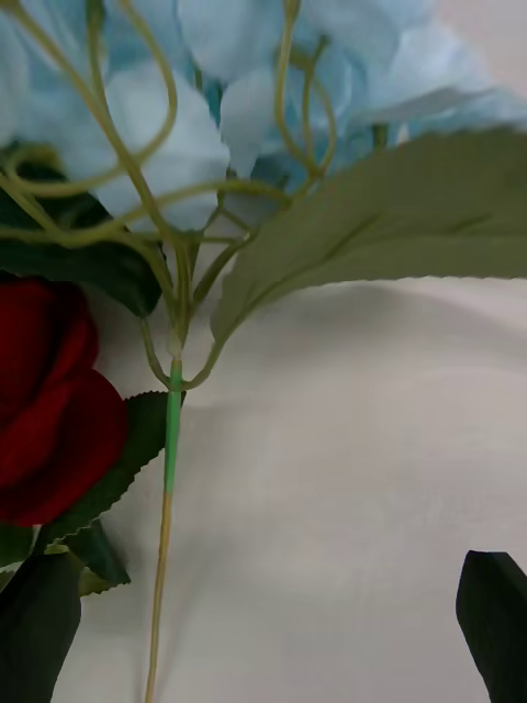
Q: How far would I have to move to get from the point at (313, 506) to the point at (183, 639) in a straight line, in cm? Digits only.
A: 7.5
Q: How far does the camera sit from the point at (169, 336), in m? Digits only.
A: 0.151
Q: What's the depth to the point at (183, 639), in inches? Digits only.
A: 6.7
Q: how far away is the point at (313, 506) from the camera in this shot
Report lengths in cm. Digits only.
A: 16.4
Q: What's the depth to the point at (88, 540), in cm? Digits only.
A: 14.4
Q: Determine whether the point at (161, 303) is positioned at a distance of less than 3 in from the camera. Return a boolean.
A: False
